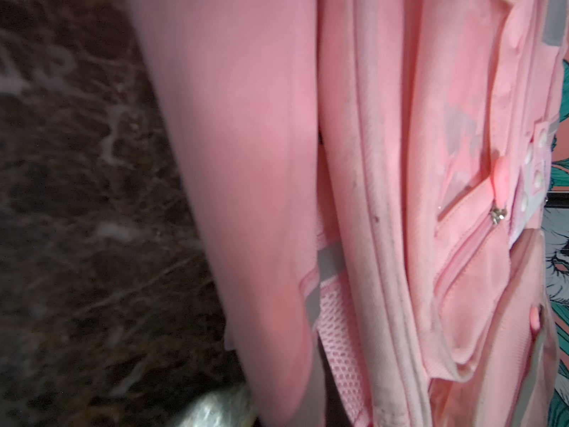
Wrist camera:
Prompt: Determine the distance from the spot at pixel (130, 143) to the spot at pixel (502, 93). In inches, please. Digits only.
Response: 6.5

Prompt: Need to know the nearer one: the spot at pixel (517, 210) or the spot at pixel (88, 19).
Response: spot at pixel (88, 19)

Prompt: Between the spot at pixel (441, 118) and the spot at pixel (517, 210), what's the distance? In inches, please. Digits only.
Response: 6.1

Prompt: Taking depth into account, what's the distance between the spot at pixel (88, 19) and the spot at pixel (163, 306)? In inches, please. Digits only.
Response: 3.0

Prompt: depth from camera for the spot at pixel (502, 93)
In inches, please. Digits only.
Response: 4.4

